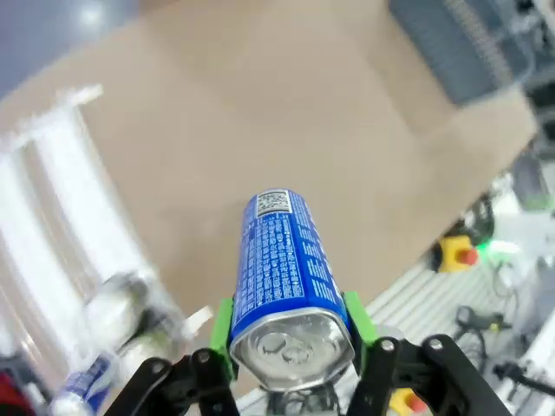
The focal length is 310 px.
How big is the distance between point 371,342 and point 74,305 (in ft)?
1.346

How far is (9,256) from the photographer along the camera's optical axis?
333mm

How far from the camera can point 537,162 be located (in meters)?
1.872

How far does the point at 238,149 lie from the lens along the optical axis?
432 millimetres

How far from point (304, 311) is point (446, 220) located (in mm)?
504

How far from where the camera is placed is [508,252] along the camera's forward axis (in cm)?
63.7

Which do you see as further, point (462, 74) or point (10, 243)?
point (462, 74)

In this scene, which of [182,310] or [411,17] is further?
[411,17]

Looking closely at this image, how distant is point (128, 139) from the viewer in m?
0.395

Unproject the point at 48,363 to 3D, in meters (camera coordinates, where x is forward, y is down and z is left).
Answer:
(0.340, 0.224, 0.342)

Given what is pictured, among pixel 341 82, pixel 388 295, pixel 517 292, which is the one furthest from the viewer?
pixel 517 292

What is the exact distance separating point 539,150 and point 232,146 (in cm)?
256.0

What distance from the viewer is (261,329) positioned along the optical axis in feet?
0.341

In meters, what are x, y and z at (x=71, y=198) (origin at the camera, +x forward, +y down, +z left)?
(0.365, -0.020, 0.282)

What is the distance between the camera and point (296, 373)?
0.113m

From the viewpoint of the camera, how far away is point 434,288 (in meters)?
0.658

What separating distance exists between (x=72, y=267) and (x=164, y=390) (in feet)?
1.208
